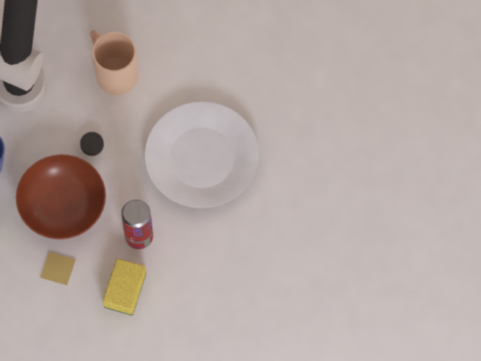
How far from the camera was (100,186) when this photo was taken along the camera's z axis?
372.7 centimetres

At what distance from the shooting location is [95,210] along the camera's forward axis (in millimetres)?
3724

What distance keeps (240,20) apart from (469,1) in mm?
445

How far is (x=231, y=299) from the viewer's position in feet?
12.095

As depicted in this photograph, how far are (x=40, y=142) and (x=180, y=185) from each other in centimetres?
27.8

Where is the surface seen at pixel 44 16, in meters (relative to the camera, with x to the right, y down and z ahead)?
(-0.377, -0.316, 3.882)

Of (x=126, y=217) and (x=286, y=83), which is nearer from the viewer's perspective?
(x=126, y=217)

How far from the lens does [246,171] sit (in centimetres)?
375.8

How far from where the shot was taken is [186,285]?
3696 millimetres

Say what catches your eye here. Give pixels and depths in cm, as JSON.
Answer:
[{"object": "cap", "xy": [92, 144], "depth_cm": 377.6}, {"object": "plate", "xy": [201, 154], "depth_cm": 378.0}]

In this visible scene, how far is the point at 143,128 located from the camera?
3802 millimetres

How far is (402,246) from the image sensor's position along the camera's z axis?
3.723 metres

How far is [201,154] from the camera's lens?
3.780 metres

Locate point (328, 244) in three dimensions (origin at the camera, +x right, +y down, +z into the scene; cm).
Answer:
(16.2, 11.9, 372.4)

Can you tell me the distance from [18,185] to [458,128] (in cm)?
83.2

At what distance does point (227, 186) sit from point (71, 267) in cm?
32.6
